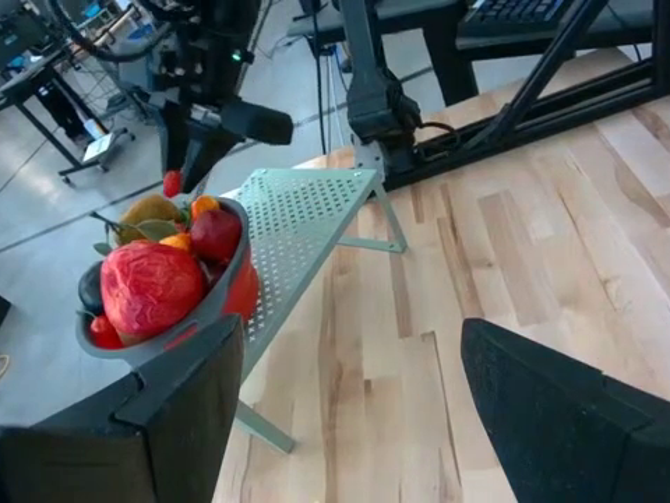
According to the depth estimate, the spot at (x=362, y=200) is 52.6 cm from the camera.
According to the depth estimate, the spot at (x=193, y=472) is 7.4 cm from the camera.
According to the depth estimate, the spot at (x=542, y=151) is 64.3 cm from the camera.
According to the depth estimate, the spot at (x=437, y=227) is 62.8 cm from the camera.
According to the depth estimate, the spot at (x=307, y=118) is 309.9 cm from the camera.
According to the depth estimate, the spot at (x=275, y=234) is 53.9 cm from the camera.
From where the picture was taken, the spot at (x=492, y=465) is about 39.9 cm away.
